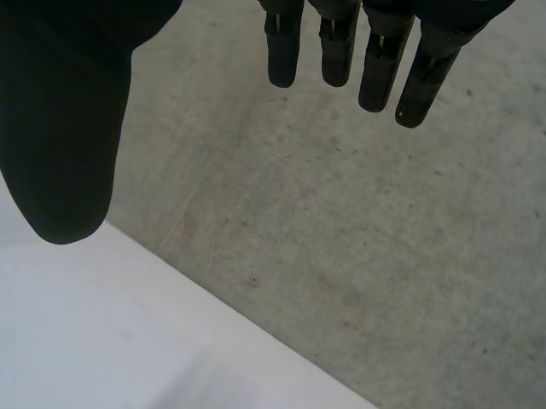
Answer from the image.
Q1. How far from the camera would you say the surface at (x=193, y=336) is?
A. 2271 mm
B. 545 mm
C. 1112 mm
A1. B. 545 mm

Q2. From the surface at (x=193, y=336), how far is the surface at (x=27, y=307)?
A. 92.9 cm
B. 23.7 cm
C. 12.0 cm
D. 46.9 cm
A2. B. 23.7 cm

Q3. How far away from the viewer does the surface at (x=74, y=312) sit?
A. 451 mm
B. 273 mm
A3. A. 451 mm

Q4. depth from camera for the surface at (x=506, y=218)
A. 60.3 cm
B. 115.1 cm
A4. A. 60.3 cm

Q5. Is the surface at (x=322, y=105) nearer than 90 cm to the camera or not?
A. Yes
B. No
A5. A. Yes

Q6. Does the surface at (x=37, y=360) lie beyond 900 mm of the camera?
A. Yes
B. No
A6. B. No

